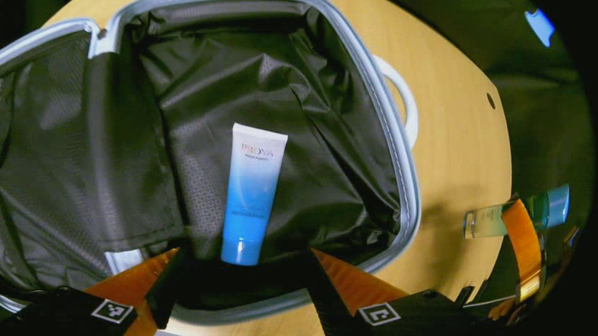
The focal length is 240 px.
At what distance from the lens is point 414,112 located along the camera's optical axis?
9.24 inches

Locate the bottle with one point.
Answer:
(481, 222)

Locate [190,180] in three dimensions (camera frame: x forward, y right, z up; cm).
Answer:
(17.5, -8.8, -1.2)

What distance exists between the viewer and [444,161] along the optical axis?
1.112ft

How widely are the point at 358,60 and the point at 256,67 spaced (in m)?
0.10

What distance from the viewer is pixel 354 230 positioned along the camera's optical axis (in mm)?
223

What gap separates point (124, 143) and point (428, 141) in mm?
381

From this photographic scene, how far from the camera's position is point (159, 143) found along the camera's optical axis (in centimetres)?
13.9

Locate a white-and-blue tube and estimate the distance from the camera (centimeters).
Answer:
(251, 194), 18.6 centimeters

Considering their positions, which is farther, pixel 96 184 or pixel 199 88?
pixel 199 88

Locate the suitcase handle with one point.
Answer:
(409,108)

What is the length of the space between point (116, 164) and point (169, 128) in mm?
79

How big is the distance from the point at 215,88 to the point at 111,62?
0.10 metres

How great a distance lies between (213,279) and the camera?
0.528 feet

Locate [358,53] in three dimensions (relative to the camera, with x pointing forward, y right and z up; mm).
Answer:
(194, 63, 122)

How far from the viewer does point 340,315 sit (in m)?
0.08

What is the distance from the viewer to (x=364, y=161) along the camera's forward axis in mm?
217

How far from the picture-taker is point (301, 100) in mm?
225
